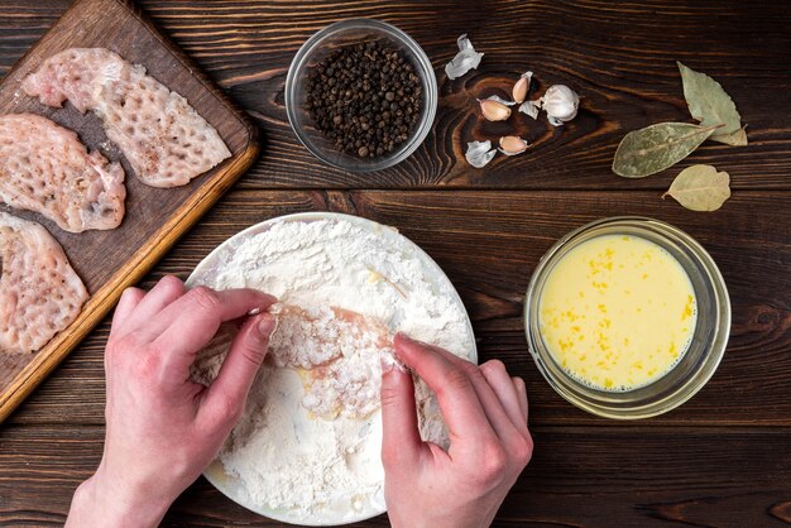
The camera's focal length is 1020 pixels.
Question: Depth to the glass bowl at (699, 342), please.
[A] 69.5 inches [B] 6.9 inches [C] 14.8 inches [D] 32.1 inches
Answer: [D] 32.1 inches

Question: How far does the camera sit from the raw chicken cutlet at (133, 114)?
[A] 32.8 inches [B] 18.2 inches
Answer: [A] 32.8 inches

Question: need distance the pile of peppercorns at (364, 99) to the yellow egg liquid at (617, 312)
[A] 16.3 inches [B] 10.4 inches
Answer: [B] 10.4 inches

Question: Is the pile of peppercorns in excess of 10 inches from the lens?
[A] Yes [B] No
Answer: [A] Yes

Question: How far from the raw chicken cutlet at (133, 114) is the glass bowl at (699, 342)?
[A] 19.4 inches [B] 9.0 inches
Answer: [A] 19.4 inches

Question: Find out if the yellow egg liquid is farther than 50 inches from the camera
[A] No [B] Yes
Answer: [A] No

